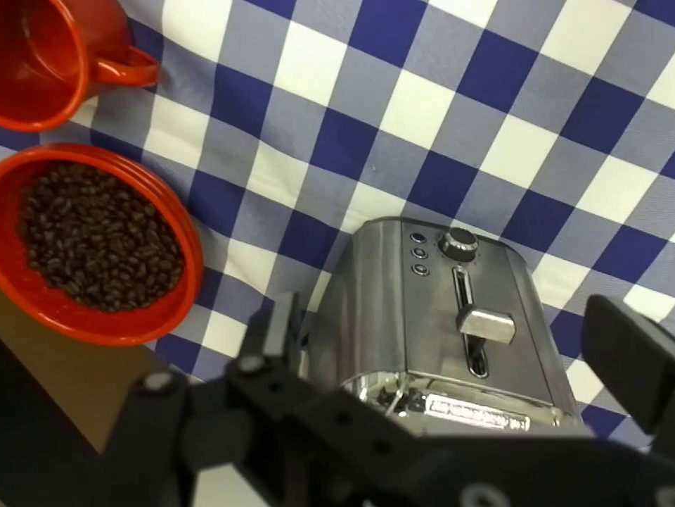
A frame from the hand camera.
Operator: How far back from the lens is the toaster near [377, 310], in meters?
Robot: 0.320 m.
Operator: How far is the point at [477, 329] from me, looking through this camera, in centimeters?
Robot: 28.6 cm.
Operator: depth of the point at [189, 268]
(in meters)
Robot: 0.367 m.
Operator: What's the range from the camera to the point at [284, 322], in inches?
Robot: 5.3 in.
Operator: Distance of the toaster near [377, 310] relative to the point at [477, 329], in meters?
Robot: 0.063 m.
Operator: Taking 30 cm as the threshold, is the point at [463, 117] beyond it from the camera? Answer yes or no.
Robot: Yes.
